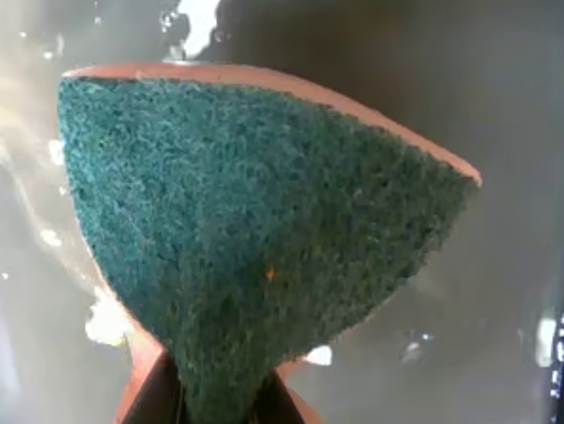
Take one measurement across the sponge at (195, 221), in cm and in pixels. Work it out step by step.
True size ≈ 4.7 cm
Edges: (60, 109), (333, 335)
Size in the image = √((333 - 60)² + (335 - 109)²) = 354 px
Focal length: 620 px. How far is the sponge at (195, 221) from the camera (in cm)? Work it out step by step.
Depth = focal length × true size / size in the image = 620 × 4.7 / 354 = 8.2 cm
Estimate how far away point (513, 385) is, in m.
0.160
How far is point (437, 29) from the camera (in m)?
0.134
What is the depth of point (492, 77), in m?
0.135
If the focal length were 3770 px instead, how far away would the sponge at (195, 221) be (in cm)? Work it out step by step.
Depth = focal length × true size / size in the image = 3770 × 4.7 / 354 = 50.1 cm
